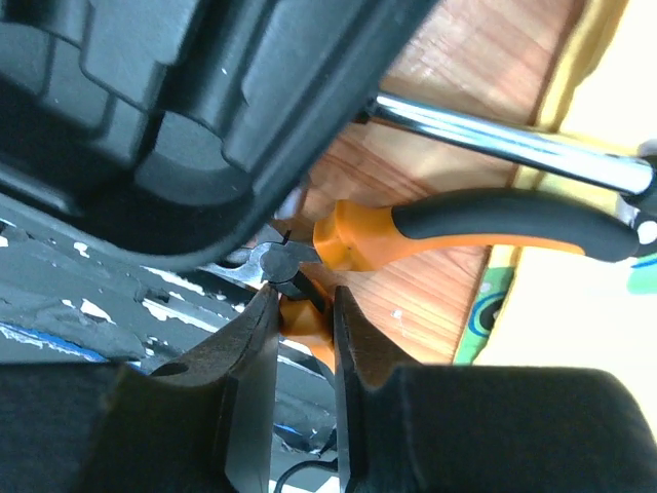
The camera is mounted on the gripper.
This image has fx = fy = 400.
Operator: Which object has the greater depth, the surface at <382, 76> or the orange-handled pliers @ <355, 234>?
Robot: orange-handled pliers @ <355, 234>
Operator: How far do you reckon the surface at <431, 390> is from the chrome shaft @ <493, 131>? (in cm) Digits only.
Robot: 8.8
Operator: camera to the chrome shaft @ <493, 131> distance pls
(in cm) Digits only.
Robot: 10.3
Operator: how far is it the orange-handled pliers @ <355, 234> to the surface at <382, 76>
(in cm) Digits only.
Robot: 5.8
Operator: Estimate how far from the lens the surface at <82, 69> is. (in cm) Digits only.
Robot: 7.3
